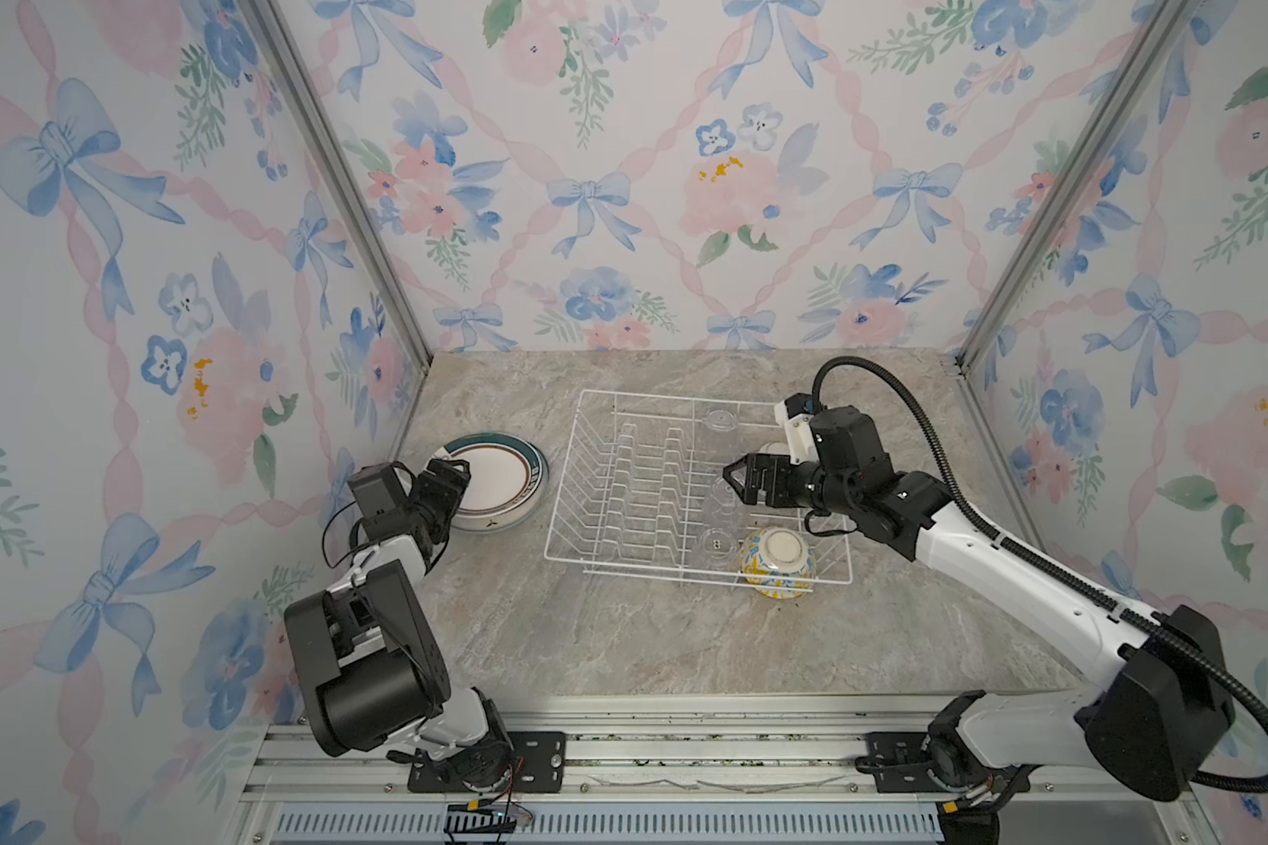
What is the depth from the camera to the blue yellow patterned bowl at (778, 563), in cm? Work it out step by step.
Physical size ≈ 11.3 cm
Edges: (778, 525), (778, 601)
Size in the image = 601 - 525 = 76 px
Focal length ≈ 570 px
Distance = focal length · physical size / size in the image = 570 · 11.3 / 76 = 84.8 cm
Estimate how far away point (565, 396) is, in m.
1.167
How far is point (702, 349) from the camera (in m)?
1.242
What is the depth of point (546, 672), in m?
0.834
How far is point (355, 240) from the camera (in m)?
0.996
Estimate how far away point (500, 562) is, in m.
0.938
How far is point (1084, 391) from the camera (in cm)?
92.1
